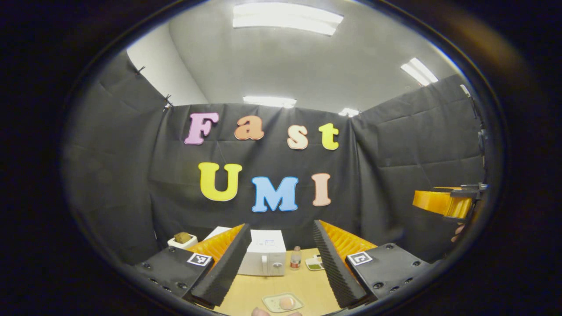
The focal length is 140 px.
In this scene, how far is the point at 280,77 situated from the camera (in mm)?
2386

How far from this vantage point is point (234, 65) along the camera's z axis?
1.983m

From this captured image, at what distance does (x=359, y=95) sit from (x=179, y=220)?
12.652ft

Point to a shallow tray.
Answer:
[271,304]

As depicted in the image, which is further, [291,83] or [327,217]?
[291,83]

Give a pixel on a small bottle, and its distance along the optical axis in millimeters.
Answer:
[296,258], 614 millimeters

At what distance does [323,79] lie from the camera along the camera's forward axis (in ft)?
7.548

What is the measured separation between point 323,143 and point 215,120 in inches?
40.56

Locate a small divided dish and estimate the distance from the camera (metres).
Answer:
[314,263], 0.663 metres

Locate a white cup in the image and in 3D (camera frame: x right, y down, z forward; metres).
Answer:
(181, 241), at (-0.626, 0.581, 0.571)

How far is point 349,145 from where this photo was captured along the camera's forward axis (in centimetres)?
128.5

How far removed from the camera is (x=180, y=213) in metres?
0.862

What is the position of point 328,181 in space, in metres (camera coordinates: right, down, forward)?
(0.421, 0.206, 1.174)

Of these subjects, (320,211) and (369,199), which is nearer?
(369,199)

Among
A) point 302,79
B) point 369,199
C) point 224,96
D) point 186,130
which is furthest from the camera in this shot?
point 224,96

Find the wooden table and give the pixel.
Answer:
(307, 283)

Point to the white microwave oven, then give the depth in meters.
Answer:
[264, 259], 0.514 meters

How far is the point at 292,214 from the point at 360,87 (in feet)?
9.976

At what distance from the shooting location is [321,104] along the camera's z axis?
312.7 cm

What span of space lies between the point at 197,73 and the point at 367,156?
3456mm

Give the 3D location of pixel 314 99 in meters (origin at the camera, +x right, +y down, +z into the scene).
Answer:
(0.807, -1.648, 3.002)

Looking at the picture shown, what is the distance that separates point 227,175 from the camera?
41.36 inches

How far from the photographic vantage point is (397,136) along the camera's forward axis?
2.603 feet
